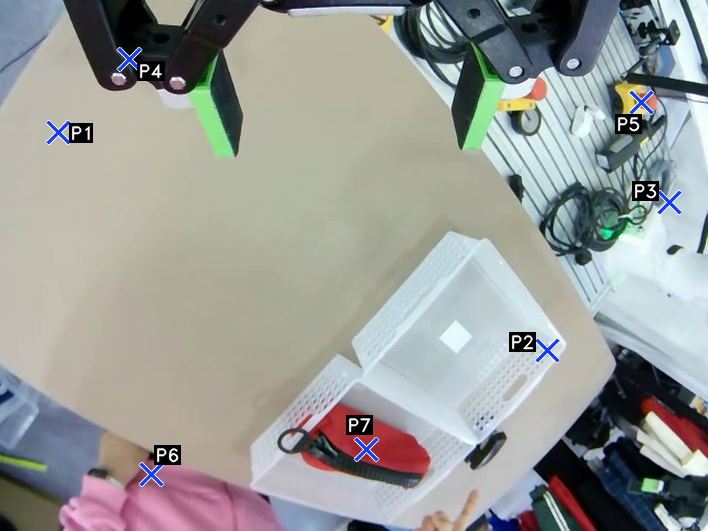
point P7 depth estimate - 19.0 in
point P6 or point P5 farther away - point P5
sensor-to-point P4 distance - 3.2 in
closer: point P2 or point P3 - point P2
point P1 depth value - 12.1 in
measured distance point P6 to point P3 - 93.3 in
